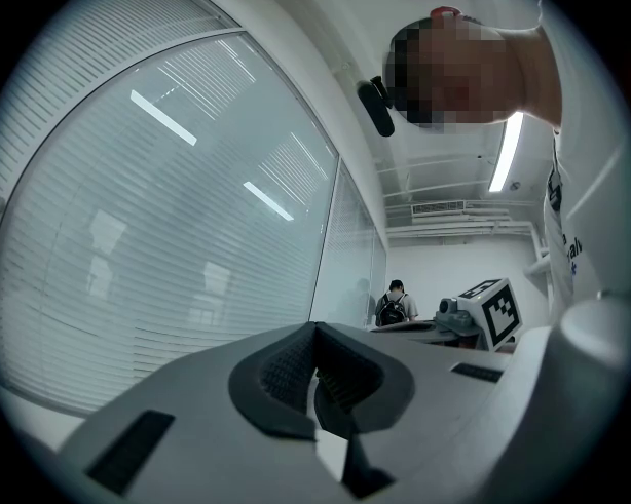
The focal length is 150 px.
The picture puts pixel (261,258) at a depth of 51.5 cm.
Measured in 3D, the distance from pixel (366,249) to pixel (184,163) is 146.5 cm.
From where the picture was taken, pixel (175,215) is about 28.9 cm away.
Of the two, pixel (346,139) and pixel (184,163), the one nearest the camera is pixel (184,163).
In camera coordinates, pixel (198,173) has a depth of 32.6 cm.
The picture puts pixel (366,249) at a depth of 147.9 cm.
Pixel (342,294) has a depth from the camera of 102.9 cm.
